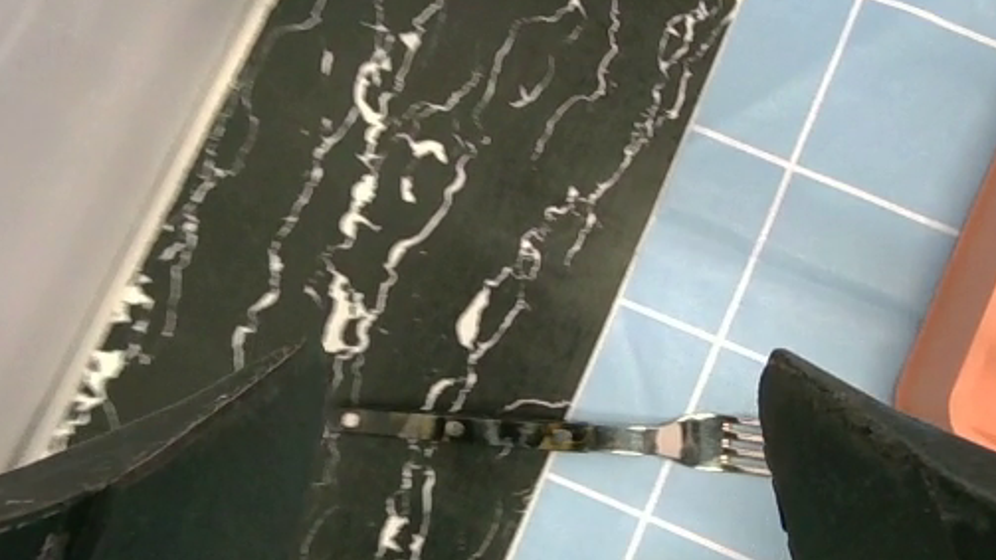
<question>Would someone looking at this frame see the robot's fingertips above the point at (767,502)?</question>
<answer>Yes.</answer>
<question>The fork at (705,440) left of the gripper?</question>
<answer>No.</answer>
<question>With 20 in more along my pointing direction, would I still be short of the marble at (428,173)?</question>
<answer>No.</answer>
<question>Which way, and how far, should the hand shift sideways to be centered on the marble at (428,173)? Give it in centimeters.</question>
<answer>Relative to the jaws, the side-to-side position of the marble at (428,173) is 5.3 cm left.</answer>
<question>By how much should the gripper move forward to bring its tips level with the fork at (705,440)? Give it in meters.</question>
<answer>Along where the gripper points, the separation between its tips and the fork at (705,440) is 0.077 m.</answer>
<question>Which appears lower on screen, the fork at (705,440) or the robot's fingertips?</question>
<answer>The fork at (705,440) is lower in the picture.</answer>
